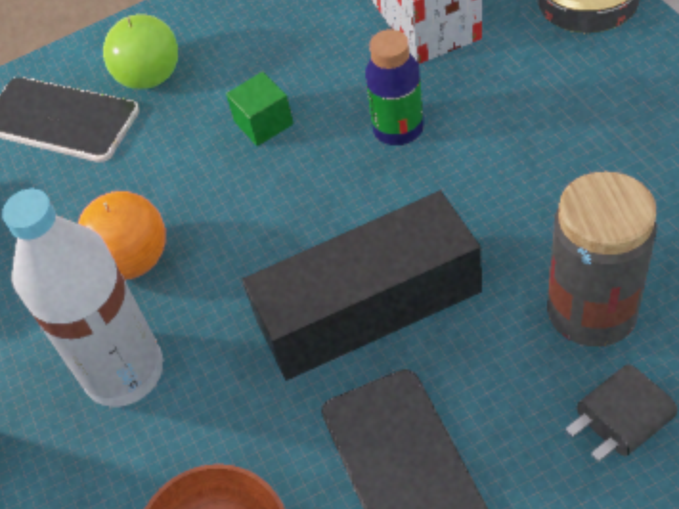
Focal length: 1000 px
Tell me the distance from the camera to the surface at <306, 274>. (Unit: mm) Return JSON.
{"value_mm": 724}
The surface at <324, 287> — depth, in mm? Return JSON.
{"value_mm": 716}
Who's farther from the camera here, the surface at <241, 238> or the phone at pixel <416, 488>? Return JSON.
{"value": "surface at <241, 238>"}
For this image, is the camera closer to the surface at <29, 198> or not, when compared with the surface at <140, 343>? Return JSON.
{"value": true}
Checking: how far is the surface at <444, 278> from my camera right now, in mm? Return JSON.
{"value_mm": 733}
